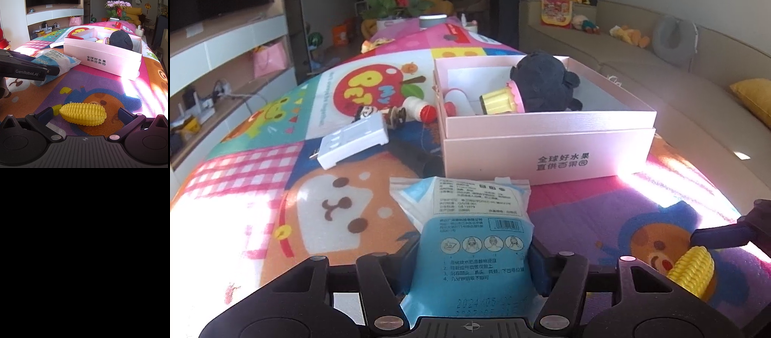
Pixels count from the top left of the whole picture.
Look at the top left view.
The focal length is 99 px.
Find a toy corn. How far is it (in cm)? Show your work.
Location: (84, 113)
Opposite edges: (82, 125), (83, 102)
Apparent span = sqrt((83 - 82)^2 + (125 - 102)^2) = 23 px
True span ≈ 3.0 cm
Distance from the camera = focal length * true span / apparent span = 99 * 3.0 / 23 = 12.9 cm
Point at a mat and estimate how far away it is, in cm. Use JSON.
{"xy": [150, 101], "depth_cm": 16.5}
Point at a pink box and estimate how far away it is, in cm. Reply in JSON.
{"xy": [110, 61], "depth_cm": 21.1}
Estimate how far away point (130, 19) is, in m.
1.177
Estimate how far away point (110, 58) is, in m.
0.206
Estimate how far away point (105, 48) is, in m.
0.198
